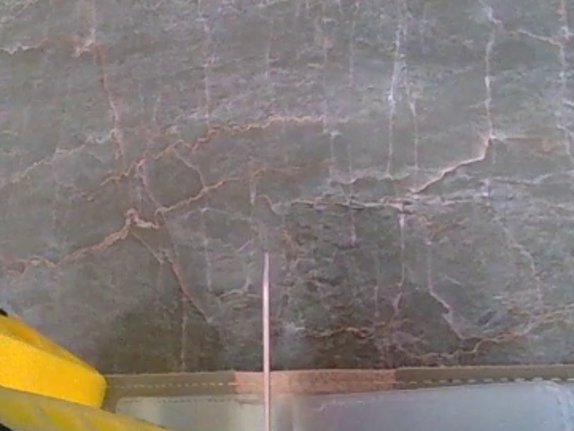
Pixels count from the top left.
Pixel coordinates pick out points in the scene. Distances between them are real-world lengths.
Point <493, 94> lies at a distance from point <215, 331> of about 8.9cm.
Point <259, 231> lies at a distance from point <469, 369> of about 6.2cm.
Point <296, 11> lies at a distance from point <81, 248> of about 9.9cm.
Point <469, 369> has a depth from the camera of 12.5cm.
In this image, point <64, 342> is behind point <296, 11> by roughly 3.1cm.
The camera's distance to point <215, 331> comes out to 16.3cm.
